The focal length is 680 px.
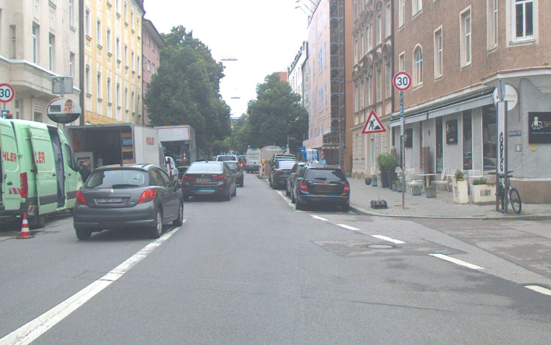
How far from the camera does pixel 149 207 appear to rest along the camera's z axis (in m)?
13.5

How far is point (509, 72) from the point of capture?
2073 cm

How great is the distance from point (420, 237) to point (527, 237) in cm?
209

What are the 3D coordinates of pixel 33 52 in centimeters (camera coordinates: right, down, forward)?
(-1181, -559, 3357)

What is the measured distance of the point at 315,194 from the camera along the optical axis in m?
21.4

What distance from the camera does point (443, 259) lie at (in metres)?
10.6

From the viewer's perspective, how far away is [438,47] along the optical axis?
30.2 metres

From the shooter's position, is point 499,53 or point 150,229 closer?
point 150,229

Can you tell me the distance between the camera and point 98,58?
5054cm

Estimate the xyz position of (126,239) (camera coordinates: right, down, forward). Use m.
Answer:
(-2.99, 1.28, 13.85)

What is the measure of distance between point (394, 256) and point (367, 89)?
36.9 meters

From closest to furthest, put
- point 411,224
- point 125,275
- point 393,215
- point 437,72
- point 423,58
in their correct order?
point 125,275, point 411,224, point 393,215, point 437,72, point 423,58

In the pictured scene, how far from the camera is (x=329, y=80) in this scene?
57718 millimetres

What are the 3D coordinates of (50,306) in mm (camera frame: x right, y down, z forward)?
(-2417, 1371, 7439)

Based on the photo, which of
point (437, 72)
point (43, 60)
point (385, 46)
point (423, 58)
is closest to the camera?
point (437, 72)

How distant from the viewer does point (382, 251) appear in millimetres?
11503

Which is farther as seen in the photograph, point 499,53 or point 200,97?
point 200,97

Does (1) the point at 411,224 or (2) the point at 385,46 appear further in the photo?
(2) the point at 385,46

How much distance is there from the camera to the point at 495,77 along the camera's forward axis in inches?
837

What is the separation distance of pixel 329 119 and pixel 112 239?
148ft

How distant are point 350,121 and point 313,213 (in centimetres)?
3735

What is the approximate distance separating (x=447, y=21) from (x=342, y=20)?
102ft

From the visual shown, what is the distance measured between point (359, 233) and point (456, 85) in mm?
14501
